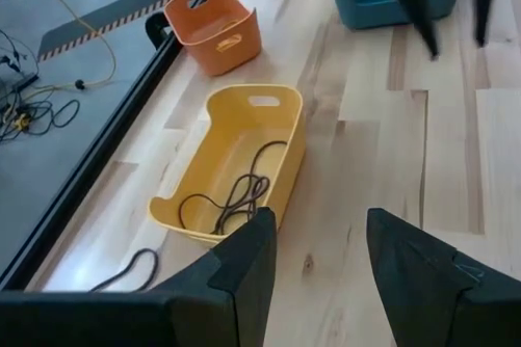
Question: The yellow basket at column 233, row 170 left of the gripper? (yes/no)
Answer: yes

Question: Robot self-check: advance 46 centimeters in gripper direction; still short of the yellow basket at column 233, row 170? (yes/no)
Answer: no

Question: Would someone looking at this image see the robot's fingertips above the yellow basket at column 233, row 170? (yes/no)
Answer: no

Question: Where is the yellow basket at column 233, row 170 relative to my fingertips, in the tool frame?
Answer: 7.0 centimeters left, 6.8 centimeters down, 22.1 centimeters forward

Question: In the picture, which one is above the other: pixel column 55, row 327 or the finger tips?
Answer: the finger tips

